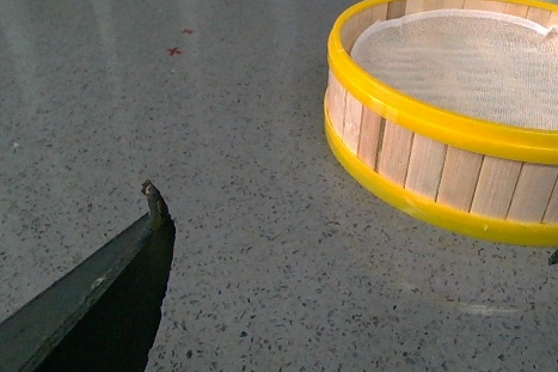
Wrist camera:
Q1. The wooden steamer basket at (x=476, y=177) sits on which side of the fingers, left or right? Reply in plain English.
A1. I'm going with right.

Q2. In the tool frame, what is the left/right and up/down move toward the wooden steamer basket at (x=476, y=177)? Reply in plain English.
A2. Move 62 millimeters right and 65 millimeters down.

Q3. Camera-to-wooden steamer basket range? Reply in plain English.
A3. Maybe 223 millimeters.

